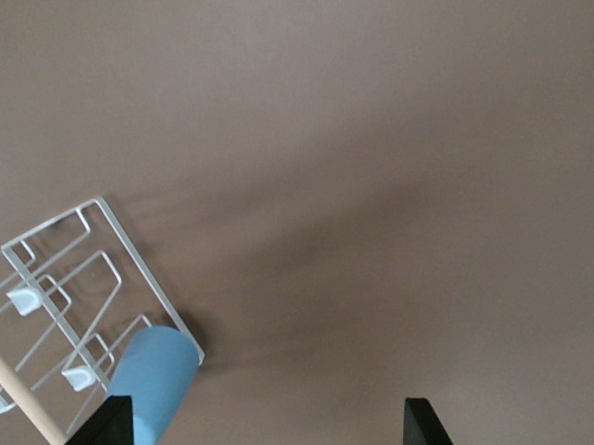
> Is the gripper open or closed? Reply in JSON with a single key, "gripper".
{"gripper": "open"}
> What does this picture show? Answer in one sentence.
A white wire rack with a blue cylindrical object, possibly a cup, and a light wooden rod sits at the lower left of a plain brownish surface, with two black gripper fingertips at the bottom edge.
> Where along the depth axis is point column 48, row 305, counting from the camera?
Around 531 millimetres
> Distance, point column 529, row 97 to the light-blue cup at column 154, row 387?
Around 446 millimetres
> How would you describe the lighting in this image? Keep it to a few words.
Dim, with soft shadows
